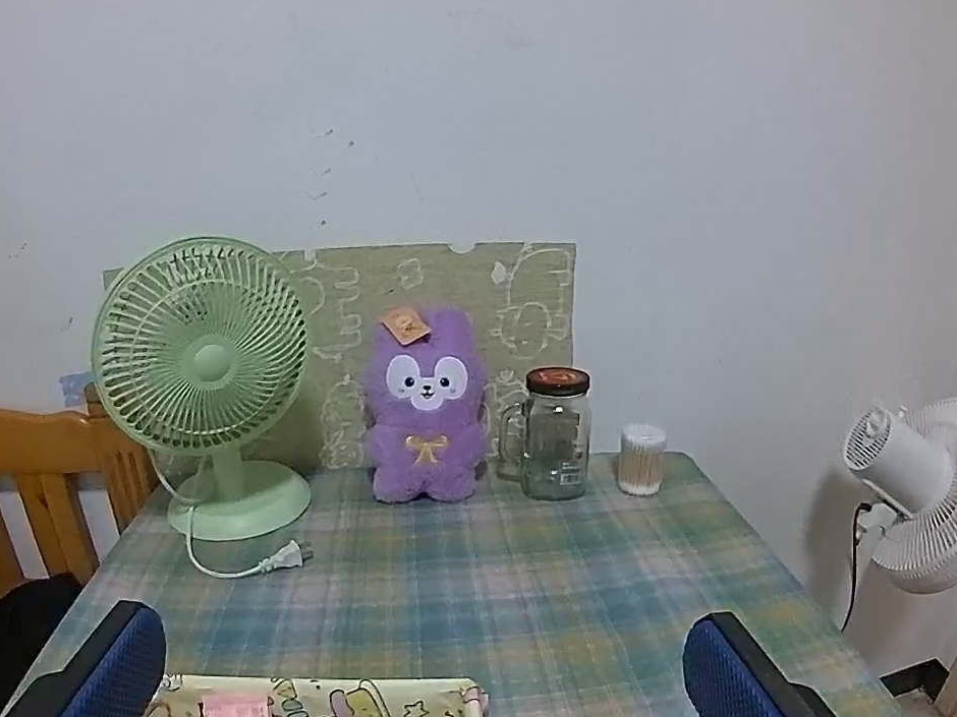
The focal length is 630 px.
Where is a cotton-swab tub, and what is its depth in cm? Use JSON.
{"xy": [640, 461], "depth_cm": 69.6}
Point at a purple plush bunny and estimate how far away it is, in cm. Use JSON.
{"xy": [425, 420], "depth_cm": 69.4}
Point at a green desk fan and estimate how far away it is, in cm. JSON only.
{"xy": [206, 379], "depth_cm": 54.6}
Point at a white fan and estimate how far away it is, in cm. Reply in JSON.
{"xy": [934, 491], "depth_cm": 63.5}
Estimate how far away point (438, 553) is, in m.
0.617
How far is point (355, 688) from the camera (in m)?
0.321
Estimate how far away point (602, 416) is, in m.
0.807
